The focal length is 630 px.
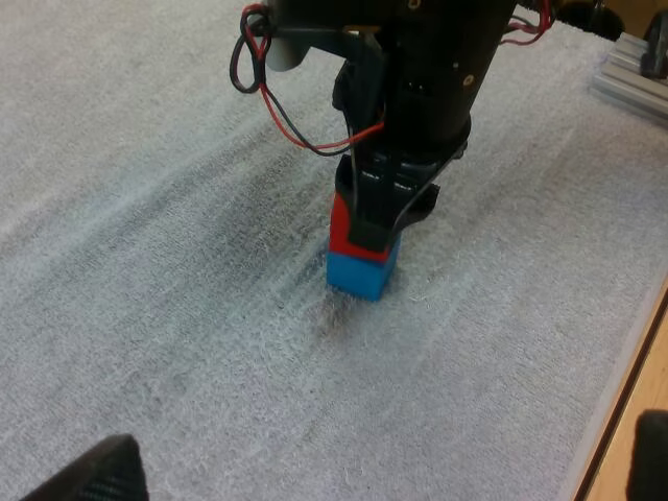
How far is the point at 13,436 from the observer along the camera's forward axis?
1.265 ft

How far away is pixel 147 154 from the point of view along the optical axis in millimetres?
529

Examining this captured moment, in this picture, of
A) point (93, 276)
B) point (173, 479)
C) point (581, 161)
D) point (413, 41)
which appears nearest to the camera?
point (413, 41)

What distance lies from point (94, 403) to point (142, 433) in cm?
3.8

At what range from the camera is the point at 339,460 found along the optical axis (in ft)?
1.270

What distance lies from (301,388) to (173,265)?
13.6 cm

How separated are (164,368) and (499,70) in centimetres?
41.8

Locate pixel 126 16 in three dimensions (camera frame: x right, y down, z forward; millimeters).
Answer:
(-219, -244, 637)

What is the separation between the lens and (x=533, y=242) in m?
0.492

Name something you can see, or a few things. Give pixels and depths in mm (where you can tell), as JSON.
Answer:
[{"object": "blue cube", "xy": [360, 273], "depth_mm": 431}, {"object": "red cube", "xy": [341, 222]}]

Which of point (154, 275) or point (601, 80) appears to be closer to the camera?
point (154, 275)

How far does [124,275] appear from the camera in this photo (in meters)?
0.458

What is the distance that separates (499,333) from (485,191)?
13.4 cm

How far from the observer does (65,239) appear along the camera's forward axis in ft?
1.553

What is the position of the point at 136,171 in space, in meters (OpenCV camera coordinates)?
(-0.171, -0.073, 0.517)

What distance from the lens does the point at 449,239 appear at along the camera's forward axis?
1.614 feet

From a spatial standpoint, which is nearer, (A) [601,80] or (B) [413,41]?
(B) [413,41]

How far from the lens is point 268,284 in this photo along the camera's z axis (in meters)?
0.462
